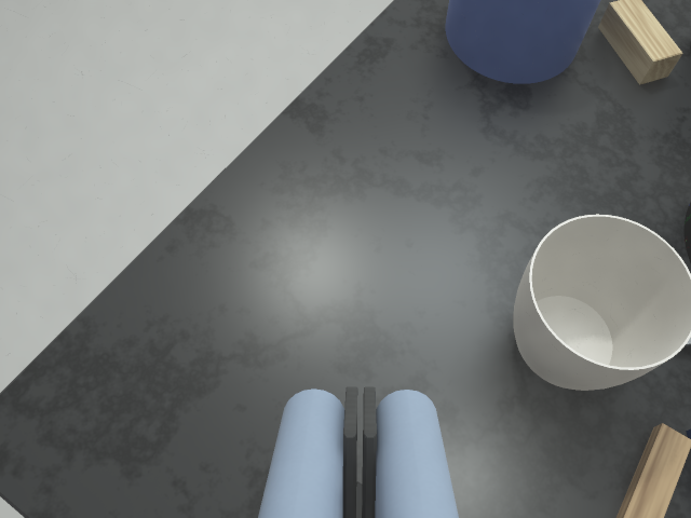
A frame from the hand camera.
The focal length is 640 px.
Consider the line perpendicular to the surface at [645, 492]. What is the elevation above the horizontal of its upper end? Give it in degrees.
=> 90
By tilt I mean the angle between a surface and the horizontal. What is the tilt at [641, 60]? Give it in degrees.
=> 90
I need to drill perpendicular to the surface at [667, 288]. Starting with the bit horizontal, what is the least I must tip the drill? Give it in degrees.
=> 3
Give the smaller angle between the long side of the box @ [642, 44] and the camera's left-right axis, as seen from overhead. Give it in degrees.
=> 70
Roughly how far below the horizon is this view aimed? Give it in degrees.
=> 63
